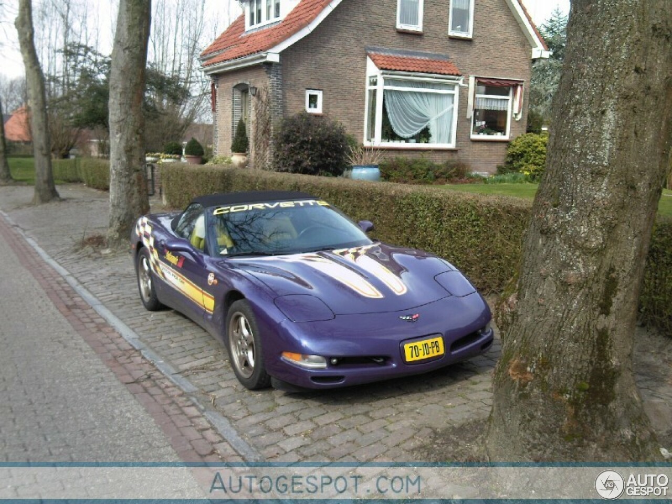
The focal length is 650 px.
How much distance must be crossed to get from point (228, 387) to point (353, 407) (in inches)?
42.8

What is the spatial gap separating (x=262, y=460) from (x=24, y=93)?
66327 mm

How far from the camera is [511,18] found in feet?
73.0

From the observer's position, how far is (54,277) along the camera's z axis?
999 cm

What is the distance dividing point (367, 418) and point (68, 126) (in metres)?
38.3

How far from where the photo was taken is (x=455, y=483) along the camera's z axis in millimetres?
3434

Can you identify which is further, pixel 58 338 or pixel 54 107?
pixel 54 107

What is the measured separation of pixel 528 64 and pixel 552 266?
21287mm

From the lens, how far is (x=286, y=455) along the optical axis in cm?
392

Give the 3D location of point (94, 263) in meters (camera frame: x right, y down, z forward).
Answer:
(-4.08, 0.19, 11.00)

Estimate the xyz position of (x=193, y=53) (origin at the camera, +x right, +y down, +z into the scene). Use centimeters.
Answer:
(-900, -1260, 4131)

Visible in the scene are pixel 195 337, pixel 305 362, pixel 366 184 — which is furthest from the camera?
pixel 366 184

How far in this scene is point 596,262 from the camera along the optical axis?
128 inches

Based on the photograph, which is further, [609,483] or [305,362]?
[305,362]

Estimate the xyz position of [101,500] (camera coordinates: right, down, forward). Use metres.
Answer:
(-1.26, 1.33, 3.50)

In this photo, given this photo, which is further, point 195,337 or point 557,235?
point 195,337

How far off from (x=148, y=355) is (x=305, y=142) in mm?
11691

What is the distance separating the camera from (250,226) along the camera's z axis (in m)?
6.08

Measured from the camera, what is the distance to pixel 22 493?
3.57m

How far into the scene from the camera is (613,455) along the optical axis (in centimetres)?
325

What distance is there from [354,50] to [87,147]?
27800mm

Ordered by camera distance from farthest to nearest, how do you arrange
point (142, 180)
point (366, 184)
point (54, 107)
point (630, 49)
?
1. point (54, 107)
2. point (142, 180)
3. point (366, 184)
4. point (630, 49)

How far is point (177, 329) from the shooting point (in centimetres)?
679
